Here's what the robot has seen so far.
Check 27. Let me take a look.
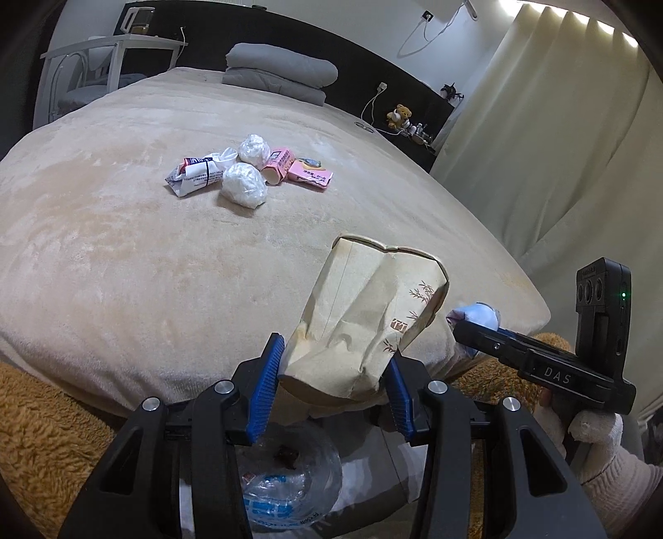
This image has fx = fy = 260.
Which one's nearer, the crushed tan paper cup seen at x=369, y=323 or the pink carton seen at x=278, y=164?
crushed tan paper cup
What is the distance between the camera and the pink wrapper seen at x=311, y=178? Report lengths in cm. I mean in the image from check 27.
35.7
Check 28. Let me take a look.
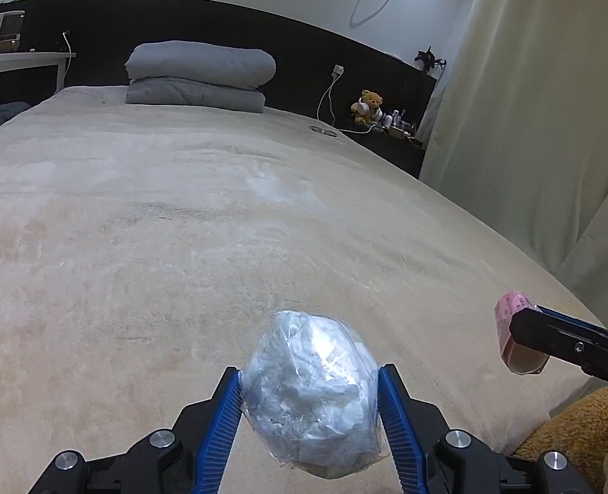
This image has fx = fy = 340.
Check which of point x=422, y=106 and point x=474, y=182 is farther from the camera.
point x=422, y=106
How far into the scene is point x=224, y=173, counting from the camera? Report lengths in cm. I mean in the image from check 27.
25.6
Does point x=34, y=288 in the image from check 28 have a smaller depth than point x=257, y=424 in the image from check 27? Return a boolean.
false
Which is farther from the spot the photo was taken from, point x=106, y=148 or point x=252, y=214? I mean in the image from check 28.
point x=106, y=148
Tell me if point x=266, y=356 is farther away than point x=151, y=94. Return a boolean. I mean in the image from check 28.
false
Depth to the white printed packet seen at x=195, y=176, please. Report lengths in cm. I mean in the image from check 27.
24.6
